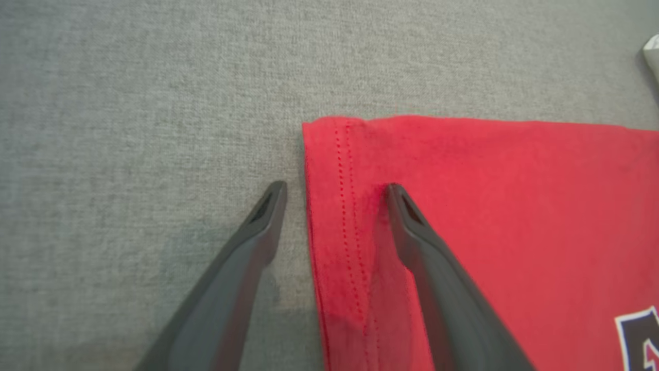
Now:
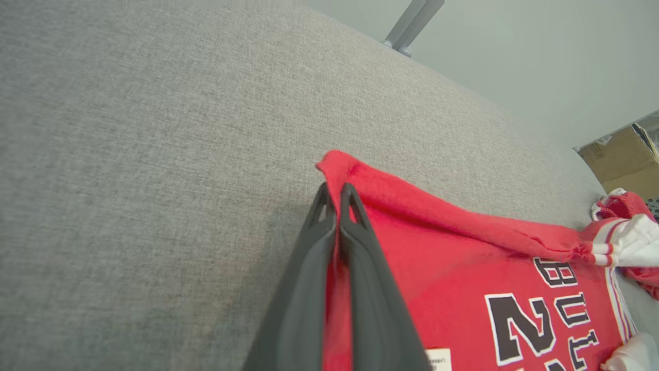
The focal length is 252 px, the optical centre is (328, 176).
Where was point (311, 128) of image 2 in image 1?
[345, 102]
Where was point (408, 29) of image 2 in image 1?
out of view
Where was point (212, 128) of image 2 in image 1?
[196, 142]
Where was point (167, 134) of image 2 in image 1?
[132, 171]
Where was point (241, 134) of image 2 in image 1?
[239, 142]
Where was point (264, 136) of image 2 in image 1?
[275, 136]
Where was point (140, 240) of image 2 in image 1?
[133, 337]
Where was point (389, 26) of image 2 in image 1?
out of view
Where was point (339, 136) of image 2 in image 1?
[390, 106]
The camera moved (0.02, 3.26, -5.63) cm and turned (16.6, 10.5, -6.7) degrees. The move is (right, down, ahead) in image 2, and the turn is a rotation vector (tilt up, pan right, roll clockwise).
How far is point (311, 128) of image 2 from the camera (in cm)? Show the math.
In image 1: (345, 102)
Lens distortion: small
Without the rotation = (345, 102) rotated by (-16.6, -10.5, 6.7) degrees = (303, 177)
Disparity in y = 177 - 128 = 49 px
Pixels from centre = 177 - 176 = 1 px
Depth = (focal length · move down - pixels from centre · move ahead) / disparity = (252 · 3.26 - 1 · (-5.63)) / 49 = (821.52 - (-5.63)) / 49 = 827.15 / 49 = 16.9 cm
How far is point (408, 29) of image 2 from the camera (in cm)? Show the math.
In image 1: out of view, so can't triangulate
Depth ≈ 55.5 cm
